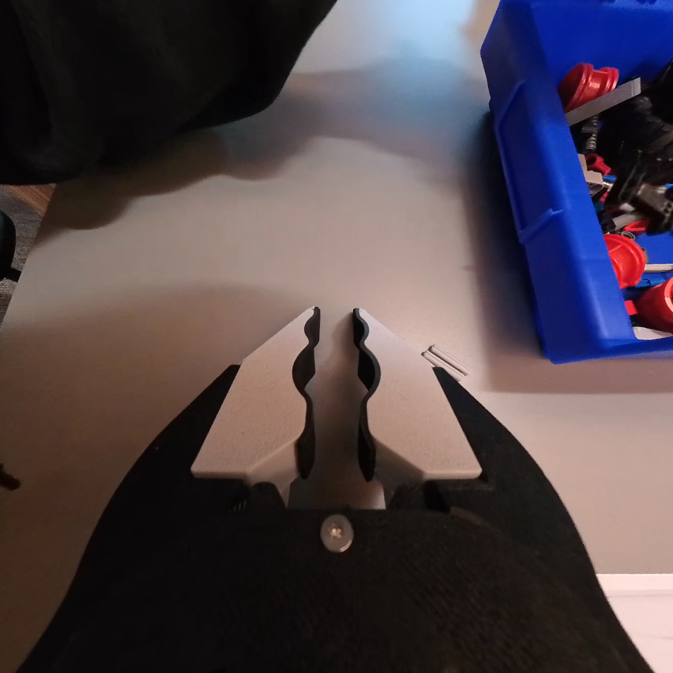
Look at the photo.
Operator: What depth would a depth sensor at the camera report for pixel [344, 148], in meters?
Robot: I'd estimate 0.19 m.
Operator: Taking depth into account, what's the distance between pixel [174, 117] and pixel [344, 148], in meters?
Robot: Just about 0.10 m.
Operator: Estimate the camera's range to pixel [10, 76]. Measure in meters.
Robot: About 0.10 m from the camera.
